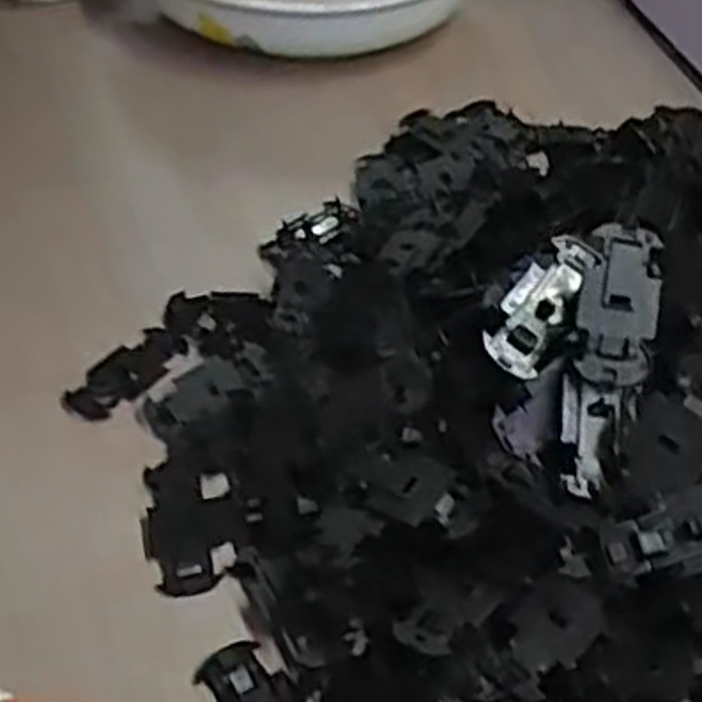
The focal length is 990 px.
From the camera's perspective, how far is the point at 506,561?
1.184 ft

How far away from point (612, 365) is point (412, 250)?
191mm

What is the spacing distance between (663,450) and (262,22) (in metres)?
0.434

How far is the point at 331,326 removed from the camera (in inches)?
20.08

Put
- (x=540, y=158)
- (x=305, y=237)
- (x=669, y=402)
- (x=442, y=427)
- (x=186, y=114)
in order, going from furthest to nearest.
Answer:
(x=186, y=114), (x=540, y=158), (x=305, y=237), (x=442, y=427), (x=669, y=402)

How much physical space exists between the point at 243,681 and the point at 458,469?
0.386 ft

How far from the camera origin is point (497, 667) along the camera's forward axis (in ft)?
1.209

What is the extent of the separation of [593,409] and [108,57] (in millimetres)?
527

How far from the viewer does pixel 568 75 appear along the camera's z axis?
0.773m

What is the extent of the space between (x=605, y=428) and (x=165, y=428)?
0.210 metres

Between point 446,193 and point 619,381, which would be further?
point 446,193

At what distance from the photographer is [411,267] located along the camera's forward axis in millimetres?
528

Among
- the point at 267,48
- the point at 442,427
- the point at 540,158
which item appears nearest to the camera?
the point at 442,427

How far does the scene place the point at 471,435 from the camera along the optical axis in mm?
389

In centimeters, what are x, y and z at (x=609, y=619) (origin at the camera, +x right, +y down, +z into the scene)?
(9.8, 10.2, 36.1)

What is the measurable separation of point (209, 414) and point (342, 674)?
0.152 metres

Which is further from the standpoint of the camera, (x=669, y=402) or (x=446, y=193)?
(x=446, y=193)

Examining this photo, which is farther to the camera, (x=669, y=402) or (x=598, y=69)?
(x=598, y=69)

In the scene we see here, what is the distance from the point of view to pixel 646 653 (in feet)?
1.149

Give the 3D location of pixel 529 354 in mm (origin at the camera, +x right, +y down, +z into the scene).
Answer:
(71, 2, 389)

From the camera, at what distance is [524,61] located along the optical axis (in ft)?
2.481

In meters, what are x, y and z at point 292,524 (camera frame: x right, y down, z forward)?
(-0.023, 0.072, 0.410)

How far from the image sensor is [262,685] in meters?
0.383
